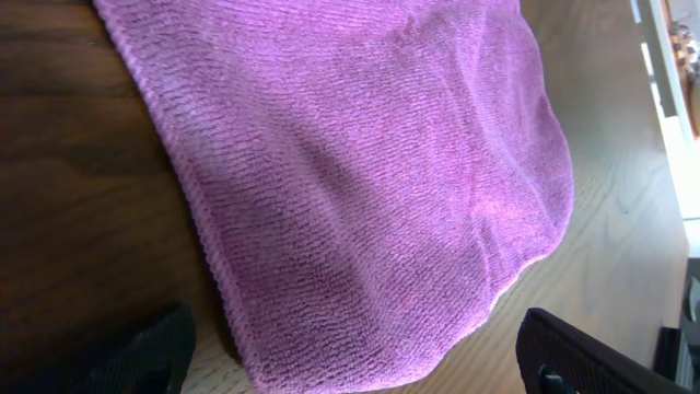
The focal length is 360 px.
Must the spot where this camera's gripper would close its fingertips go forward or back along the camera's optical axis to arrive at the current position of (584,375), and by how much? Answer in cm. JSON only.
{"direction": "back", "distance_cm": 2.6}

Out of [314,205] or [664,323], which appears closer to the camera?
[314,205]

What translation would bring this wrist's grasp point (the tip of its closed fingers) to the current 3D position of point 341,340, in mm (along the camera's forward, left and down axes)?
(20, 3, 13)

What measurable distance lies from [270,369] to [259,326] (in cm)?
1.2

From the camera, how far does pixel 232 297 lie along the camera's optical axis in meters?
0.10

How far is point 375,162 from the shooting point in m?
0.15

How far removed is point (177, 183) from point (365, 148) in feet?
0.24

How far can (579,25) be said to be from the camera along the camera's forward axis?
392 millimetres

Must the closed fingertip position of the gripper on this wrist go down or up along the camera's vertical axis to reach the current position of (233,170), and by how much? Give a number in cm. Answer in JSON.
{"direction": "up", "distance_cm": 4.2}

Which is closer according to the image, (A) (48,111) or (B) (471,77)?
(A) (48,111)

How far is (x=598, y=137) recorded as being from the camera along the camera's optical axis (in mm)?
386

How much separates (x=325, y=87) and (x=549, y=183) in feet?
0.60

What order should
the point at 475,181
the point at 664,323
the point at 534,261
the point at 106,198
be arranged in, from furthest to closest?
the point at 664,323 → the point at 534,261 → the point at 475,181 → the point at 106,198

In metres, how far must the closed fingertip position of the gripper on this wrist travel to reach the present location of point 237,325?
0.03

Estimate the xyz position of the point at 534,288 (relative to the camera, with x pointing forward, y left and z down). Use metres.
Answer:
(0.240, -0.123, 0.062)

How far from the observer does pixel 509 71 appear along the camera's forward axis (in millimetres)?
248

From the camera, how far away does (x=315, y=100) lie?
0.443 feet

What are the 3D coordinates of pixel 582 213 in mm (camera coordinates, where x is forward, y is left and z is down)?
(322, -209, 15)

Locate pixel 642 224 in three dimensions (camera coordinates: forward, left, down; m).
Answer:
(0.470, -0.387, 0.036)

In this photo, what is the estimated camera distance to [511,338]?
0.21m

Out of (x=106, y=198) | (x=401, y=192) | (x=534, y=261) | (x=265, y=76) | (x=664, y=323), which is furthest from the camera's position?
(x=664, y=323)

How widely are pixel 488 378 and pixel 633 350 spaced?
11.66 inches

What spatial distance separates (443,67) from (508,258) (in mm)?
115

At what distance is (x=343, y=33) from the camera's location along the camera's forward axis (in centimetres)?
14.7

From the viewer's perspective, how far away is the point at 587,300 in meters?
0.30

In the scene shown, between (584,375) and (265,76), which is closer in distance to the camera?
(584,375)

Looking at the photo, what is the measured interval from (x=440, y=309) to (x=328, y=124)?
90 millimetres
